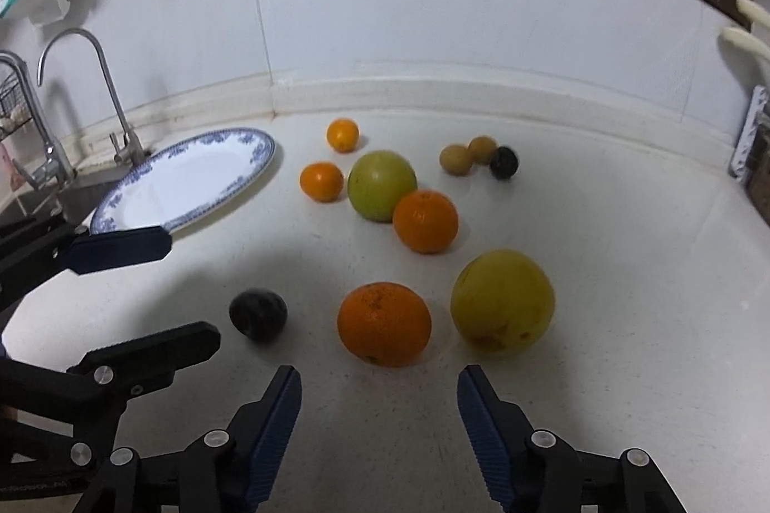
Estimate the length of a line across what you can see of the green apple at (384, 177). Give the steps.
True size ≈ 4.7 cm
Edge pixels: (357, 212), (401, 156)
Apparent size = √((401 − 357)² + (212 − 156)²) = 71 px
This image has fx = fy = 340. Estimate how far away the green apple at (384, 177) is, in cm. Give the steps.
Depth = focal length × true size ÷ apparent size = 340 × 4.7 ÷ 71 = 22.5 cm
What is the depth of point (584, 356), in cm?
15.5
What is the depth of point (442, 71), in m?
0.357
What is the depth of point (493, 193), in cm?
25.7
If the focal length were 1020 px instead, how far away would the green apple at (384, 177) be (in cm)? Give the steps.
Depth = focal length × true size ÷ apparent size = 1020 × 4.7 ÷ 71 = 67.5 cm
